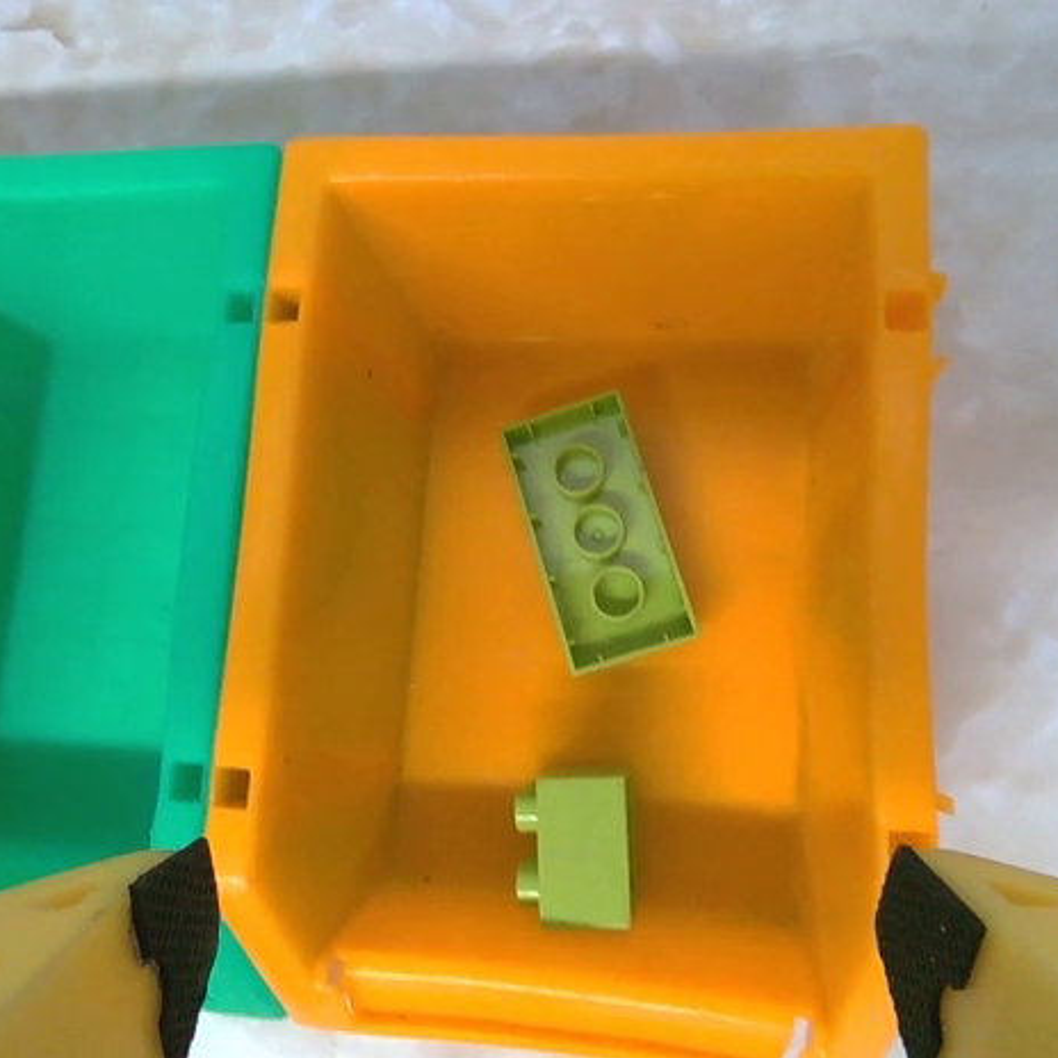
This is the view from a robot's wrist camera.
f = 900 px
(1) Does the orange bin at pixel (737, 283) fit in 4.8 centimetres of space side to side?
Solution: no
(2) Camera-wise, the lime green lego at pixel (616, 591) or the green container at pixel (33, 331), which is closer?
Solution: lime green lego
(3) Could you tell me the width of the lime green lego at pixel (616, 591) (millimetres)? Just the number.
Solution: 30
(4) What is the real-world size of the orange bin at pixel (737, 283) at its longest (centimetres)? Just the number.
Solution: 18.0
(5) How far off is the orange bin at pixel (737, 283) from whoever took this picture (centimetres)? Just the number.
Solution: 20.0
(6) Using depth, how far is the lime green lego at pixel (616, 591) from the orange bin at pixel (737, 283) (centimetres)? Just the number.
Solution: 7.6
